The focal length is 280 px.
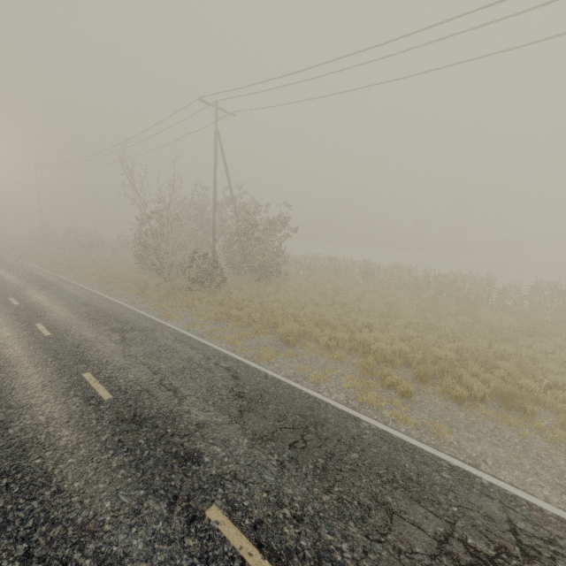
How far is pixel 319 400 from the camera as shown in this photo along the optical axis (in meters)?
7.10

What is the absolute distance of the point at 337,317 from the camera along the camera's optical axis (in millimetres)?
12438

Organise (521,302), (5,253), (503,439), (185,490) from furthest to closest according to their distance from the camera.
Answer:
(5,253) → (521,302) → (503,439) → (185,490)

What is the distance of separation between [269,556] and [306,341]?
7419mm

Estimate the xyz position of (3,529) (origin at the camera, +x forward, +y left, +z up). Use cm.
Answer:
(401, 396, -349)

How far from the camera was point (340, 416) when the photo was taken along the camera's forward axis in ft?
21.2

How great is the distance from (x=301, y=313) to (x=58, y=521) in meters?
10.6

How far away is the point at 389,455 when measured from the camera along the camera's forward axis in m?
5.39

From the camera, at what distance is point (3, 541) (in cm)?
386

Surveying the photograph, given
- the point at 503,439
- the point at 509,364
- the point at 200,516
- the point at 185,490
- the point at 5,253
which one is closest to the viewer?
the point at 200,516

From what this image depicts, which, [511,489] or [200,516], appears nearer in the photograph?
[200,516]

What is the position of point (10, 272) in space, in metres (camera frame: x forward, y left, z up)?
(22.14, 21.34, 0.80)

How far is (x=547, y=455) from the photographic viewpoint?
224 inches

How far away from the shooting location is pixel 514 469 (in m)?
5.37

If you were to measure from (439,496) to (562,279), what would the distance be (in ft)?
101

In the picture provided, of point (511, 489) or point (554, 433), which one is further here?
point (554, 433)

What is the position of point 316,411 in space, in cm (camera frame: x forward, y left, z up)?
(662, -78, -301)

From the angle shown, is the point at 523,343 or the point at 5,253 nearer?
the point at 523,343

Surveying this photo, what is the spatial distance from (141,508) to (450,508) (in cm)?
476

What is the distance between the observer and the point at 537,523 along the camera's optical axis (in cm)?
423

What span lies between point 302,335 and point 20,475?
857 cm
